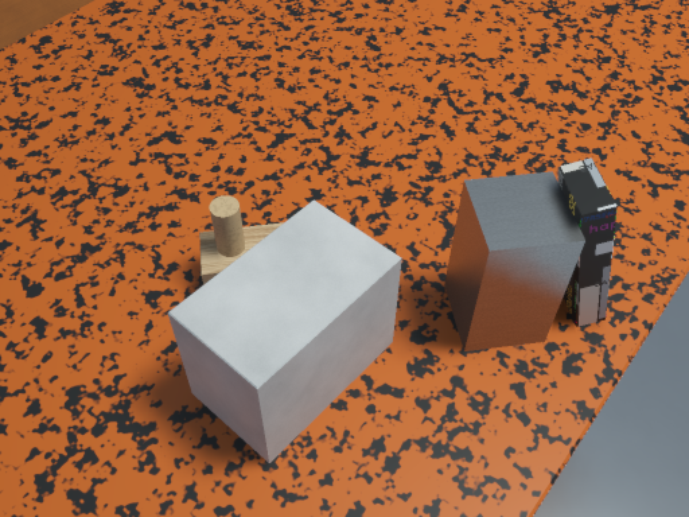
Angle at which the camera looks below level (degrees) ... 50
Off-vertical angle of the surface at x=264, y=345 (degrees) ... 90
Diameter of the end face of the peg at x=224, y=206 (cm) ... 2.1
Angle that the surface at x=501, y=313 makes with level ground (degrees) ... 90
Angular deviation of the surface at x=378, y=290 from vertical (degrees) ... 1
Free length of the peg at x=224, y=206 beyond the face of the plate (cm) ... 4.3
